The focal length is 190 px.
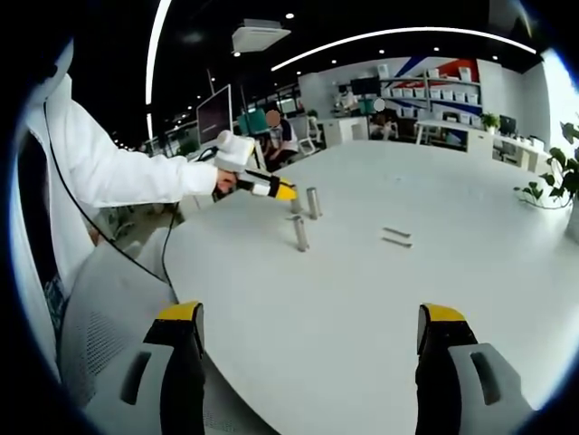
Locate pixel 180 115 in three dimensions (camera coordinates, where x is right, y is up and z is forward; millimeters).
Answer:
(-3161, 2778, 3747)

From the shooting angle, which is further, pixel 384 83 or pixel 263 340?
pixel 384 83

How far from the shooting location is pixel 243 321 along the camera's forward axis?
0.721 ft

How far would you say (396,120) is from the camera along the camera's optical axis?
3.85 meters

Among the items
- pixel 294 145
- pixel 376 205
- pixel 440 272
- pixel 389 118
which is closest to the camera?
pixel 440 272

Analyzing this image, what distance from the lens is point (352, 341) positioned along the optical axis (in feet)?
0.57

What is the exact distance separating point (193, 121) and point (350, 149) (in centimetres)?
495.2

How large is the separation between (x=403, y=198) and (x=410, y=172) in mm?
203

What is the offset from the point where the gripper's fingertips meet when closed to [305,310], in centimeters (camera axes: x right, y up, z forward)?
(0.1, -4.8, 9.7)

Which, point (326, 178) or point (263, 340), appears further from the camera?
point (326, 178)

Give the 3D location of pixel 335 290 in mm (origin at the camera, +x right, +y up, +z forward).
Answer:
(45, -90, 240)

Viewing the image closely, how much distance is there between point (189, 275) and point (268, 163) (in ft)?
7.32

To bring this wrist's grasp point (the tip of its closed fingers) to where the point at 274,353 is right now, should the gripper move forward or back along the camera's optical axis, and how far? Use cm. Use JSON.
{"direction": "forward", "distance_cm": 5.0}

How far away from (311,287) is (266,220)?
0.23 meters

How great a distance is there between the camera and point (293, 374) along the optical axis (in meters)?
0.15

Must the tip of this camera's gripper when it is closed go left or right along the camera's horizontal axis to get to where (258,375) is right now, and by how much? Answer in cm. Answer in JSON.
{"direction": "left", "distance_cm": 5.0}

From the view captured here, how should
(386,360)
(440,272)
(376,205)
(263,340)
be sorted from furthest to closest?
(376,205) → (440,272) → (263,340) → (386,360)

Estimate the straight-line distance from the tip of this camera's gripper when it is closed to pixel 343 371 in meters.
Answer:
0.10

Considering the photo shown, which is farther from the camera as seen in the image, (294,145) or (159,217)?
(159,217)

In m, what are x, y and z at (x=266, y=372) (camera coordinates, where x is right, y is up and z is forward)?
(-0.037, -0.160, 0.156)

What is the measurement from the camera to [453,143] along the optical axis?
10.608 feet

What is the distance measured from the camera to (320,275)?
26.9 cm

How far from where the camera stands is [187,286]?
288mm

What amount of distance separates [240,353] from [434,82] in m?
5.75

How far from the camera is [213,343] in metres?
0.19

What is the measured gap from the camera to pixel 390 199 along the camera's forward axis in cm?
41.1

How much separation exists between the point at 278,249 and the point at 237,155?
18.9cm
